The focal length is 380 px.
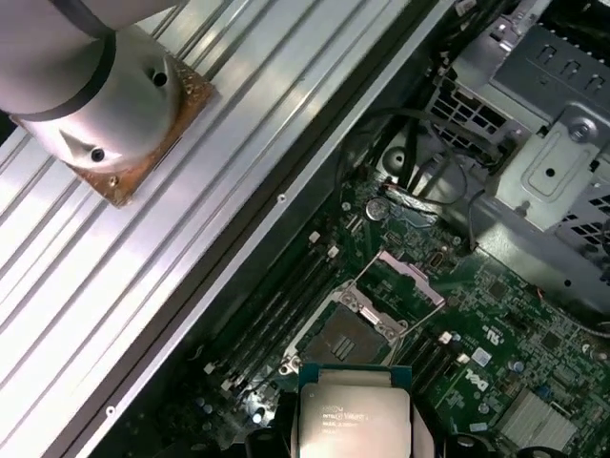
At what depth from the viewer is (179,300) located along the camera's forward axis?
191mm

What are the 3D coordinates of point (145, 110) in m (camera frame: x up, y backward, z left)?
(0.110, -0.339, 0.144)

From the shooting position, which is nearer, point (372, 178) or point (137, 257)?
point (372, 178)

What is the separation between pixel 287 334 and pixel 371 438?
18.7 cm

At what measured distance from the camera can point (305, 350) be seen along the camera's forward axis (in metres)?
0.326

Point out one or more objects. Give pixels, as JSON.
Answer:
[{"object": "raised cpu cover", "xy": [401, 281]}]

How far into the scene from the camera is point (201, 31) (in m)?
0.400

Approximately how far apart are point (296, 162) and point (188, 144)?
229 millimetres

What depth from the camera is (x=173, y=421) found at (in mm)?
330

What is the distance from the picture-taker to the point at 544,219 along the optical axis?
247mm

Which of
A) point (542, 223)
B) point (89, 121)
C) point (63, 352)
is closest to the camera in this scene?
point (542, 223)

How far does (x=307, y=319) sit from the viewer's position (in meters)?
0.331

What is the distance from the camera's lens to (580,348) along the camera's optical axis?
1.019ft

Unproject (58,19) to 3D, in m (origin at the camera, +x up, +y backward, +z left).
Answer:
(0.125, -0.220, 0.144)

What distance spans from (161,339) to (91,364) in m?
0.235

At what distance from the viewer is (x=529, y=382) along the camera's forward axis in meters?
0.311

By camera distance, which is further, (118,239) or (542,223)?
(118,239)

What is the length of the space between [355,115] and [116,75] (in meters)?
0.216
